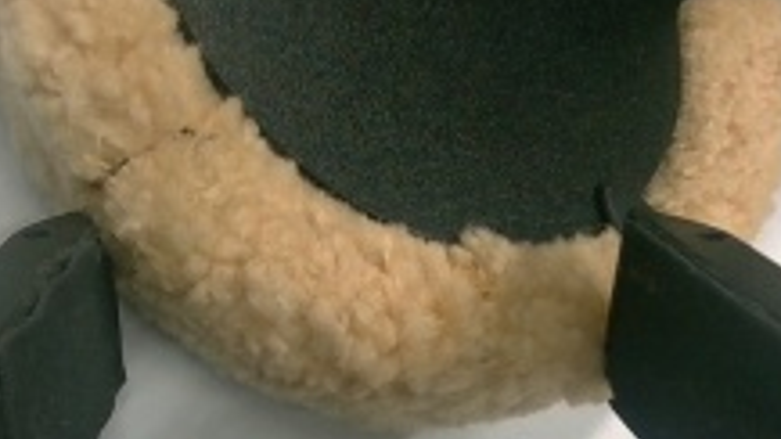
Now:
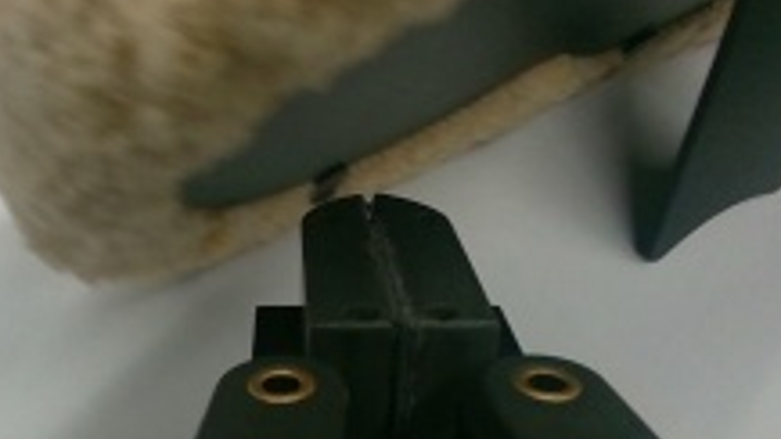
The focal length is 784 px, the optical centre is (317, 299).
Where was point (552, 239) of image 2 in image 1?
hidden
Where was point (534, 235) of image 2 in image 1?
hidden
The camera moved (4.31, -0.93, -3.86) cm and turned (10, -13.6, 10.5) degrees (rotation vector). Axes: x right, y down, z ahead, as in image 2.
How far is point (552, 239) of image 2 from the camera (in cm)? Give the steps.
Same point in image 1: hidden, so can't triangulate
Depth ≈ 18.6 cm
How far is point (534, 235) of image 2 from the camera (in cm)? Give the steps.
Same point in image 1: hidden, so can't triangulate
Depth ≈ 18.6 cm
